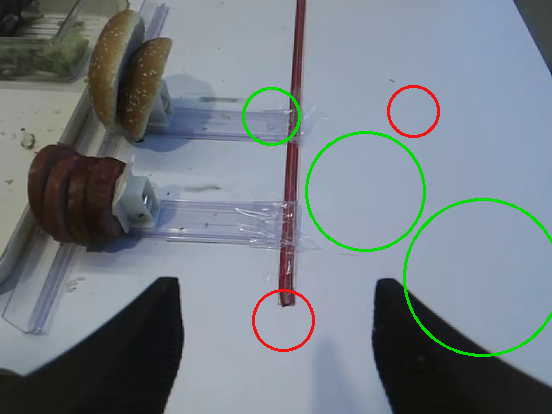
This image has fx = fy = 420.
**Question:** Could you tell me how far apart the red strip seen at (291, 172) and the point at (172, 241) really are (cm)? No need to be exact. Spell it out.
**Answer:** Twelve centimetres

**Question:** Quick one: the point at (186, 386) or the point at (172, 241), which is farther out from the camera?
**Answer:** The point at (172, 241)

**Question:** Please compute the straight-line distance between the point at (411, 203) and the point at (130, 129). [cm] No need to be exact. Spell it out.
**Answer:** Twenty-four centimetres

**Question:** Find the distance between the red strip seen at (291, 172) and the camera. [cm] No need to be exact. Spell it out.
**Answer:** Thirty-seven centimetres

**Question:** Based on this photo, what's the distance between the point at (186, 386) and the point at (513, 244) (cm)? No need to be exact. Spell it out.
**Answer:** Twenty-six centimetres

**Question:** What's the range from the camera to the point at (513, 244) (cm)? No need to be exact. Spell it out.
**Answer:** Thirty-two centimetres

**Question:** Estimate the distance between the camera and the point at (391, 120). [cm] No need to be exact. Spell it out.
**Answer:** Forty centimetres

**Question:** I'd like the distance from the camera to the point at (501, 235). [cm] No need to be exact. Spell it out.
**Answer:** Thirty-three centimetres

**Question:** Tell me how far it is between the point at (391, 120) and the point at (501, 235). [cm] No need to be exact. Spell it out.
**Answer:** Fourteen centimetres

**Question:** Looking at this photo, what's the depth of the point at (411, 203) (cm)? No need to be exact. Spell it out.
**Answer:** Thirty-five centimetres

